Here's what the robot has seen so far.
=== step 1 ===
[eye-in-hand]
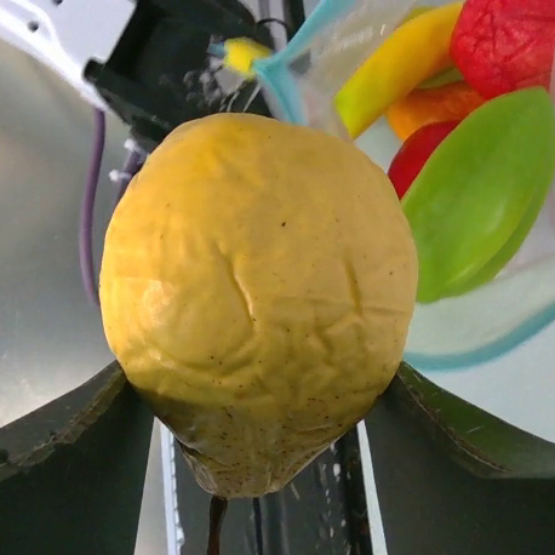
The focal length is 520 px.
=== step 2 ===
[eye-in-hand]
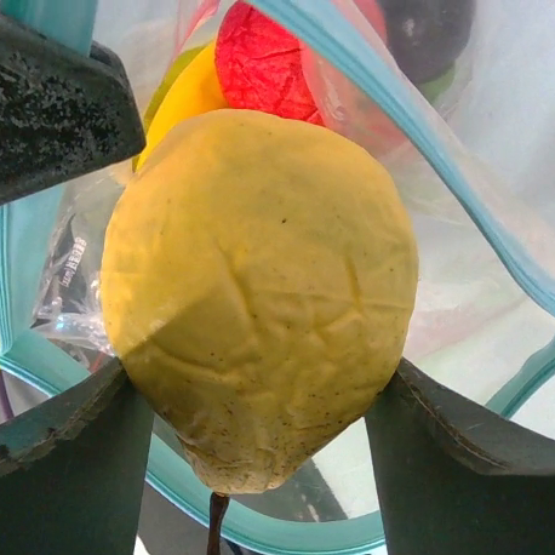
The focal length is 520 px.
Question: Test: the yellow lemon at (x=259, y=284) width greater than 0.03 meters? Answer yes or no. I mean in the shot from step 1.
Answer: yes

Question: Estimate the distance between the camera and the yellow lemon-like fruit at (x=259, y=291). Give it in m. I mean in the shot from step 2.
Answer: 0.094 meters

